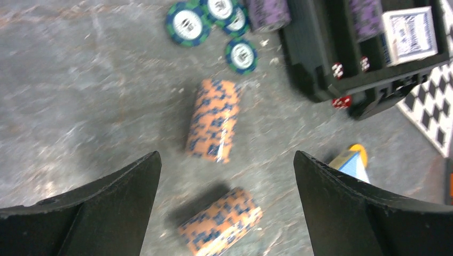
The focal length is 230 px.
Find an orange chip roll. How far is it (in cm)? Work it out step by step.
Position in the image: (219, 226)
Edges: (209, 206), (234, 242)
Apparent size = √((234 - 209)² + (242 - 206)²) = 44 px
Real size ≈ 3.7 cm
Depth = focal length · real size / apparent size = 230 · 3.7 / 44 = 19.3 cm
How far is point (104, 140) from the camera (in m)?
0.186
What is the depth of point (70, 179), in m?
0.174
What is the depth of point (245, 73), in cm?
25.1
